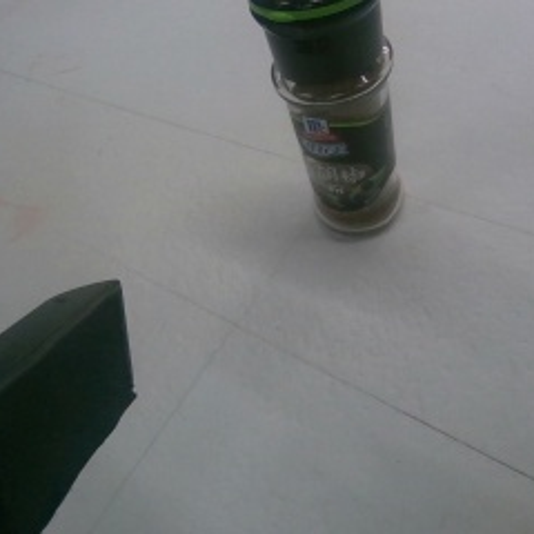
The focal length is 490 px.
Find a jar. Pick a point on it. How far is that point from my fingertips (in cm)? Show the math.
Where the fingertips would meet: at (360, 294), depth ≈ 11.2 cm
Jar: at (341, 134), depth ≈ 16.9 cm
Forward = object depth - fingertip depth = 16.9 - 11.2 = 5.7 cm
Right of the fingertips ≈ -0.2 cm
Down from the fingertips ≈ -5.3 cm
Straight-line distance = √(forward² + right² + down²) = √(5.7² + (-0.2)² + (-5.3)²) = 7.8 cm
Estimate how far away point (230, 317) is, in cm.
21.2
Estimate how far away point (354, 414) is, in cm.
17.8
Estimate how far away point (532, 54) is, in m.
0.27
